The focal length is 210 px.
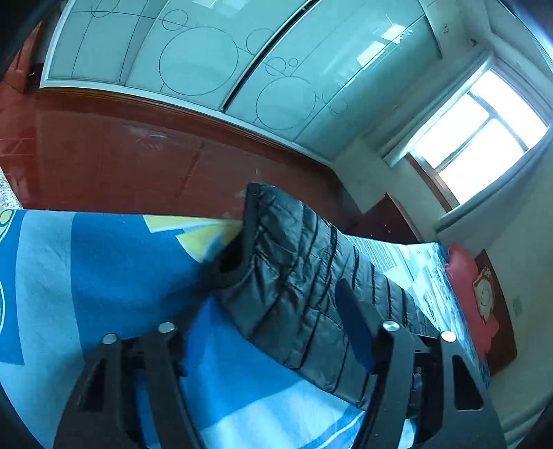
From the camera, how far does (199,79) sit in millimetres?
1011

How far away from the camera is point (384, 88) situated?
56.97 inches

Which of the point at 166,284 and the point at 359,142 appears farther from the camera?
the point at 359,142

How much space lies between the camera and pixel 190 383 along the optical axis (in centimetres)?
7.6

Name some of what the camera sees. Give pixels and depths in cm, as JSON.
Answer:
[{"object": "red-brown floor", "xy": [138, 162], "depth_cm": 76.3}, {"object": "sliding wardrobe", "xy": [207, 62], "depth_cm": 92.6}]

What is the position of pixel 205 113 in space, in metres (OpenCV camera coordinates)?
(-0.504, -0.799, 1.206)

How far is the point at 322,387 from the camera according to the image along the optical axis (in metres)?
0.111

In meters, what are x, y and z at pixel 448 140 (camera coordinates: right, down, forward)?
(1.588, -0.857, 1.381)

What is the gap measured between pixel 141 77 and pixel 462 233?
2.466 meters

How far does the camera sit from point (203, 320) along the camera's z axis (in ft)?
0.278

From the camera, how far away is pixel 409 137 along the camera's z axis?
145.6 cm

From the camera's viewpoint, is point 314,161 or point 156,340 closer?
point 156,340

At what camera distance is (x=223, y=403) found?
0.254 ft

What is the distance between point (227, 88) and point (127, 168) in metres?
0.871

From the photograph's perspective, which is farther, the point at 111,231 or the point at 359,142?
the point at 359,142

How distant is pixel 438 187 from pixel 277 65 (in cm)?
160.6

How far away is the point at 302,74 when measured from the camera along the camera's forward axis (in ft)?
3.934

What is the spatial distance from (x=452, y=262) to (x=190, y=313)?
5.133 ft
